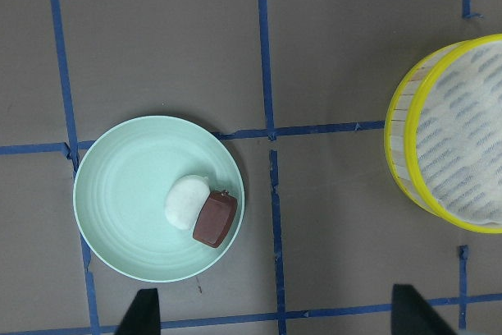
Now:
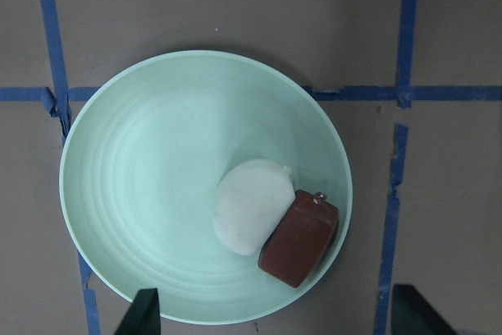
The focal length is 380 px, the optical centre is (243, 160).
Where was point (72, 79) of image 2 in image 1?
[80, 136]
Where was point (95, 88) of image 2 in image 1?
[93, 141]
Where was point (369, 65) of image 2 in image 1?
[248, 118]
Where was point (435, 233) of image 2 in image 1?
[304, 215]
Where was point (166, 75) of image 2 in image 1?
[135, 130]
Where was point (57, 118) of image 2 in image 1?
[71, 160]
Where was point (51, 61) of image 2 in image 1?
[68, 127]
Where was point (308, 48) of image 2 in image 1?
[214, 111]
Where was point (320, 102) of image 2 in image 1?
[224, 140]
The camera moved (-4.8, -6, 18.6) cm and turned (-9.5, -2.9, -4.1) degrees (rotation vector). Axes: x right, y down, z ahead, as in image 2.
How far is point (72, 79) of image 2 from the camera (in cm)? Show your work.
In image 1: (80, 136)
Lens distortion: small
Without the rotation = (80, 136) rotated by (9.5, 2.9, 4.1) degrees = (103, 62)
Shift in x = 103 - 72 = 31 px
Pixels from centre = 103 - 243 = -140 px
Depth = (focal length · move right - pixels from centre · move ahead) / shift = (380 · (-4.8) - (-140) · 18.6) / 31 = (-1824 - (-2604)) / 31 = 780 / 31 = 25.2 cm
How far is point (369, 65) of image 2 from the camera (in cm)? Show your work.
In image 1: (248, 118)
Lens distortion: small
Without the rotation = (248, 118) rotated by (9.5, 2.9, 4.1) degrees = (273, 53)
Shift in x = 273 - 369 = -96 px
Pixels from centre = 273 - 243 = 30 px
Depth = (focal length · move right - pixels from centre · move ahead) / shift = (380 · (-4.8) - 30 · 18.6) / (-96) = (-1824 - 558) / (-96) = -2382 / (-96) = 24.8 cm
